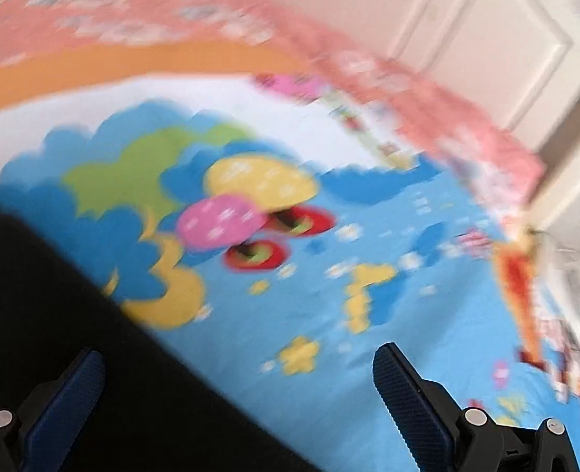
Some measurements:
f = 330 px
Along the viewing axis, the surface at x=223, y=211 lies beyond the surface at x=293, y=347 by 4.2 cm.
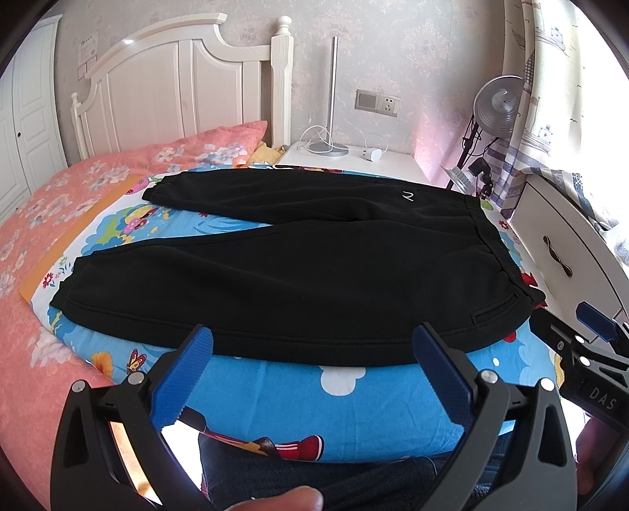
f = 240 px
Along the viewing axis, the surface at x=159, y=78 lies beyond the surface at x=236, y=352 by 47.3 cm.
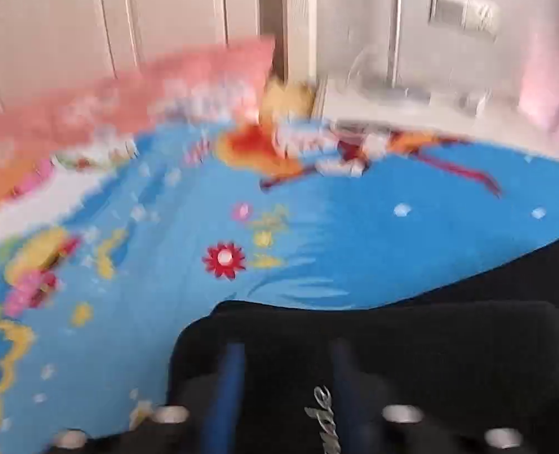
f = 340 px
Along the viewing axis, the surface at x=147, y=16 lies beyond the surface at x=155, y=134 by 21.0 cm.
